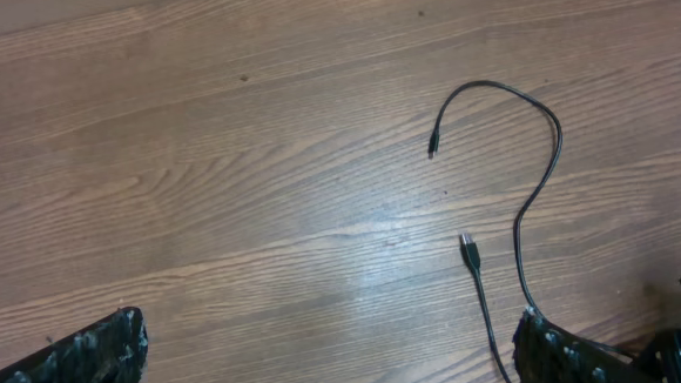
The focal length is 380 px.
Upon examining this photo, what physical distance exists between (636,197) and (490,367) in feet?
0.88

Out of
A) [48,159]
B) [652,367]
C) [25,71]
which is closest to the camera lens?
[652,367]

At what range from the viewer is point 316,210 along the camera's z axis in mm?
456

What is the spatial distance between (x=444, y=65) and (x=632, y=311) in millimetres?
363

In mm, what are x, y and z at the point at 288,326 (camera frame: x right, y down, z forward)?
(-58, 150, 422)

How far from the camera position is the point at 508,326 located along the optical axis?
1.371ft

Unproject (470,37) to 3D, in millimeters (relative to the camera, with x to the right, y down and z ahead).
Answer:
(175, -208, 516)

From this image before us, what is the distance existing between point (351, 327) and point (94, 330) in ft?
1.21

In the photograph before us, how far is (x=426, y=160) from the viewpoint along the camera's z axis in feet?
1.54

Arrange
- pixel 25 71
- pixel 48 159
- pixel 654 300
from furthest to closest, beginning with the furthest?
1. pixel 25 71
2. pixel 48 159
3. pixel 654 300

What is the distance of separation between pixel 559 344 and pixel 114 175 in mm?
516

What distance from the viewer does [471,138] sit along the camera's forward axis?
0.48m

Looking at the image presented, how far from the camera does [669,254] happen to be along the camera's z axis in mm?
436

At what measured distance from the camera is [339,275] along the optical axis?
1.429 ft

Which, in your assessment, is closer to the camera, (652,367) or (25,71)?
(652,367)

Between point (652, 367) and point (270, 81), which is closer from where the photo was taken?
point (652, 367)

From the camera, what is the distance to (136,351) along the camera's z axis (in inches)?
3.53

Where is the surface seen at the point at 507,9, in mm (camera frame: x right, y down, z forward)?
(230, -250, 527)

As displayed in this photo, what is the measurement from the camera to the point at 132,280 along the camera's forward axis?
0.44m

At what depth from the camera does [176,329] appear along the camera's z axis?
1.387ft

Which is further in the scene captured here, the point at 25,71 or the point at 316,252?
the point at 25,71

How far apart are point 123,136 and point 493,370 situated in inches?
20.53

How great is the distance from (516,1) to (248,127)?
0.41 m
